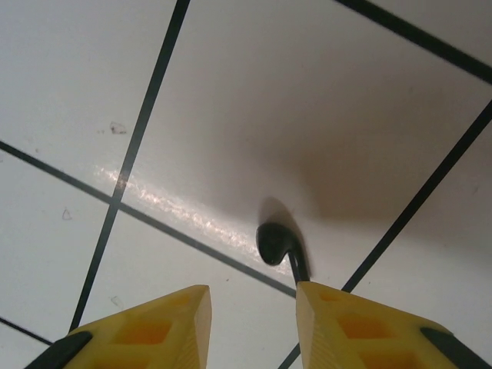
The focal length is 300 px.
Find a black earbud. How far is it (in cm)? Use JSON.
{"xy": [277, 241], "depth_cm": 11.4}
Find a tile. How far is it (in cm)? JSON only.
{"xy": [146, 265], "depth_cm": 13.3}
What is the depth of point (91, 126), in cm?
11.3
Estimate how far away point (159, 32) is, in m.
0.098
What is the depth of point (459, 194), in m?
0.102
